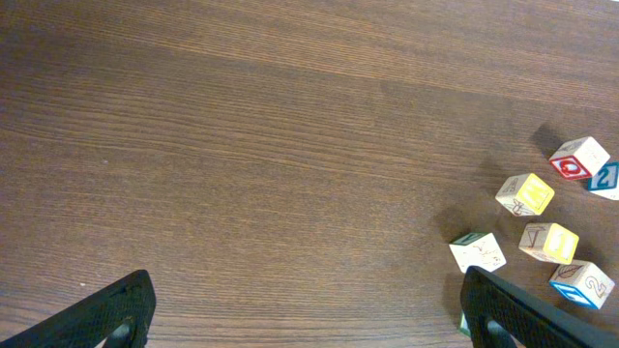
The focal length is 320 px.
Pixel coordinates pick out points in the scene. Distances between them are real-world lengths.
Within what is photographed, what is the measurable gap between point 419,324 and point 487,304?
0.806ft

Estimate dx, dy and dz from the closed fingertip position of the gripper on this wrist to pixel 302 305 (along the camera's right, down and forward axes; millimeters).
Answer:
(-7, 86, 191)

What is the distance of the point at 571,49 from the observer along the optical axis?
36.7 cm

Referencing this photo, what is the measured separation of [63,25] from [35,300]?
255 mm

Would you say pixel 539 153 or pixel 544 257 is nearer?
pixel 544 257

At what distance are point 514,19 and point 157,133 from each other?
0.416 meters

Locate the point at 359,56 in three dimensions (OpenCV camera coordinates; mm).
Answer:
(52, -126, 334)

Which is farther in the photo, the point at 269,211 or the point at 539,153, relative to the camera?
the point at 539,153

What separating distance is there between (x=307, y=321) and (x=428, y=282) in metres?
0.123

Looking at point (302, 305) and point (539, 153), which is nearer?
point (302, 305)

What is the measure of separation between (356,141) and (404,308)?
168 millimetres

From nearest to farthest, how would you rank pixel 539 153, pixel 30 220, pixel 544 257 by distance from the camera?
pixel 30 220 → pixel 544 257 → pixel 539 153

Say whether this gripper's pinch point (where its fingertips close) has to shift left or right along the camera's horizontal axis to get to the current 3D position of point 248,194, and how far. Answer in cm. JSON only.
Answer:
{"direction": "left", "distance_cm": 5.8}

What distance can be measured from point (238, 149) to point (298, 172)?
0.062m

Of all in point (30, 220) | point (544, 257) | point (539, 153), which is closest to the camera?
point (30, 220)

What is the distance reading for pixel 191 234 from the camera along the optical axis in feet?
0.936

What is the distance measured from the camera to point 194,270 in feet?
0.921

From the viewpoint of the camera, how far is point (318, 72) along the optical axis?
326 millimetres

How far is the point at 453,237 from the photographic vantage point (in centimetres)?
31.3

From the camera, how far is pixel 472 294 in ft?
0.293

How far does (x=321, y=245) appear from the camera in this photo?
11.69 inches

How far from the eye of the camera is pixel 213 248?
11.24 inches

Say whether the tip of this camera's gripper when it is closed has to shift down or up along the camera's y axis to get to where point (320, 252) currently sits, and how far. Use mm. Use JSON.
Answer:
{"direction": "down", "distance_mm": 40}

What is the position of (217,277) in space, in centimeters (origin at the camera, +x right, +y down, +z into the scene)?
(-8.4, 9.3, 28.2)

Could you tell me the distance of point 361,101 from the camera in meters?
0.326

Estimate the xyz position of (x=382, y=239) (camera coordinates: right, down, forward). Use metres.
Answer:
(0.070, 0.062, 0.305)

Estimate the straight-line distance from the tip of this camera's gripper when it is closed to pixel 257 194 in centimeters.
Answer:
20.9
